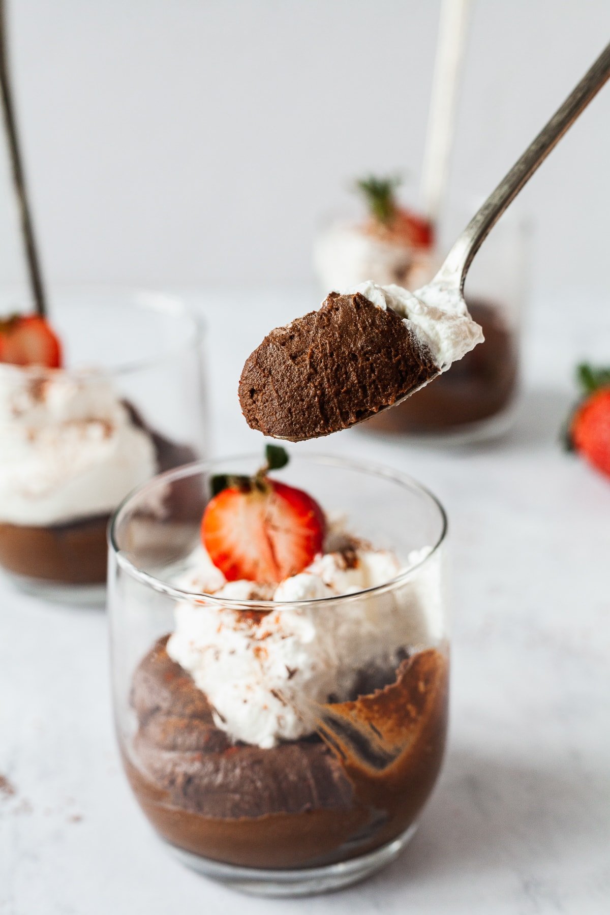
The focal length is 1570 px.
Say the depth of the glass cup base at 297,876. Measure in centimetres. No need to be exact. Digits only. 36
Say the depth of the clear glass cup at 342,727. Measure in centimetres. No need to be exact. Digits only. 35
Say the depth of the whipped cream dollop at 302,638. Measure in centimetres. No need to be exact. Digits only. 34
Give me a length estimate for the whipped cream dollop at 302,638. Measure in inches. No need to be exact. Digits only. 2
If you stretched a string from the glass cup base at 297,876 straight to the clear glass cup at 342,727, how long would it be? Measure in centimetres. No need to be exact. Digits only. 4
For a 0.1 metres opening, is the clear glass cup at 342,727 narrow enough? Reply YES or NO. YES
